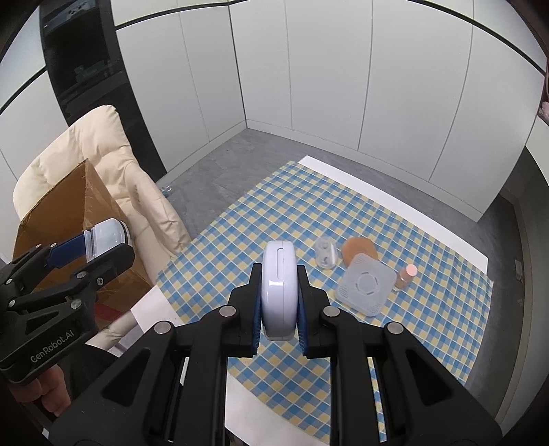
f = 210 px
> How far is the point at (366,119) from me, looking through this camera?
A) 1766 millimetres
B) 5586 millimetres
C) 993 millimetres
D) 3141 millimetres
C
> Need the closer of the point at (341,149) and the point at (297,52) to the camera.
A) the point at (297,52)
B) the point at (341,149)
A
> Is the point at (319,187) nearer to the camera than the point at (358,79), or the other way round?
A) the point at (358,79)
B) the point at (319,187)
B
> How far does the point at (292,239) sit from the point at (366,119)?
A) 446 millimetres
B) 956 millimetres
B
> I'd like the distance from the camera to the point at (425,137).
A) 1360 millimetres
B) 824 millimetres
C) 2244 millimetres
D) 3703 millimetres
B
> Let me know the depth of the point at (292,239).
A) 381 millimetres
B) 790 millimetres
A
